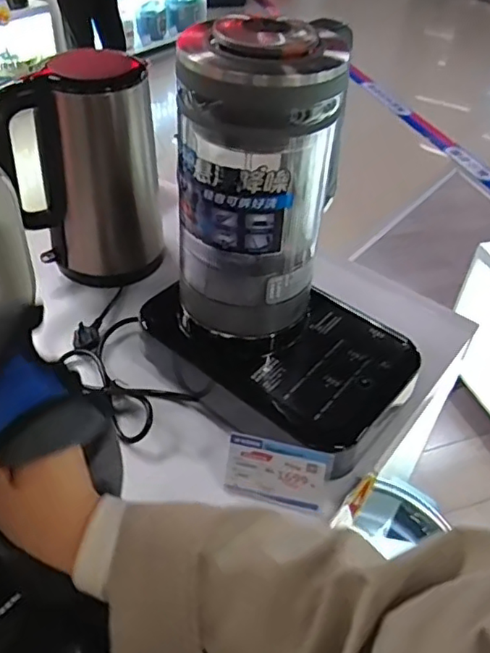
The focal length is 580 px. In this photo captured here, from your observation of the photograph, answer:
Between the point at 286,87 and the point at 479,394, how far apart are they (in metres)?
1.507

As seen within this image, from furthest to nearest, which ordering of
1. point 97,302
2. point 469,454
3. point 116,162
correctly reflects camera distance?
1. point 469,454
2. point 97,302
3. point 116,162

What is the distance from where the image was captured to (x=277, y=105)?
0.475 metres

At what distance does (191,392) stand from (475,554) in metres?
0.358

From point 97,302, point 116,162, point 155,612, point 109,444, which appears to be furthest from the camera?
point 97,302

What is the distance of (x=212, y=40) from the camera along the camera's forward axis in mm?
469

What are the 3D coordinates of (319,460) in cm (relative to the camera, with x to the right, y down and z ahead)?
(7.1, 12.7, 56.2)

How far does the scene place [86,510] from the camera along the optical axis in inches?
15.56

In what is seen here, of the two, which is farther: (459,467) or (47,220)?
(459,467)

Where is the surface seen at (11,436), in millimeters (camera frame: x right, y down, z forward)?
(-150, 70, 373)

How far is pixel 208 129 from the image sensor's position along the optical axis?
484 mm

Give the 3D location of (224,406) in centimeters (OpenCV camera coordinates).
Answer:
(-2.3, 8.5, 62.4)

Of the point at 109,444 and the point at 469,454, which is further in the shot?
the point at 469,454

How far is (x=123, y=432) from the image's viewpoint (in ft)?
2.067

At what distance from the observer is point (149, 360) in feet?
2.289

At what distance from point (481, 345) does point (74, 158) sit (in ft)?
4.512

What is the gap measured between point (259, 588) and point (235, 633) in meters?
0.030

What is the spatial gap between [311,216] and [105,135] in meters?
0.297

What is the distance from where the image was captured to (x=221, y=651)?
37.1cm

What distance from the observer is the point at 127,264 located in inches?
31.97

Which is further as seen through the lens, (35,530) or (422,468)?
(422,468)

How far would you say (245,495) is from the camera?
0.589m

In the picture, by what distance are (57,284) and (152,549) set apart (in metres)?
0.520
